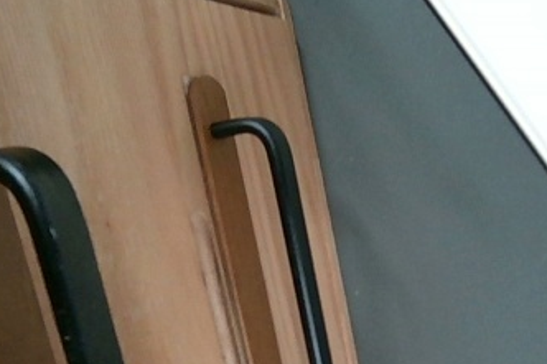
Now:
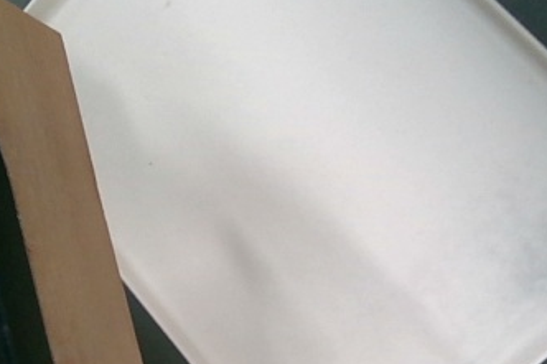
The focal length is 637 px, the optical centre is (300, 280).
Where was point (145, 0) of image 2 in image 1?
out of view
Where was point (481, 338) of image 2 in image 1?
out of view
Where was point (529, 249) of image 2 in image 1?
out of view
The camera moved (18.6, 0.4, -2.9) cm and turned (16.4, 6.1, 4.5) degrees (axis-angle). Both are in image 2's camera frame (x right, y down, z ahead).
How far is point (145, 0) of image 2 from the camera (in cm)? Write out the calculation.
In image 1: out of view, so can't triangulate
Depth by eye ≈ 40.5 cm
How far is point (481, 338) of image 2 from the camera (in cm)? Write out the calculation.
In image 1: out of view, so can't triangulate
Depth by eye ≈ 35.5 cm
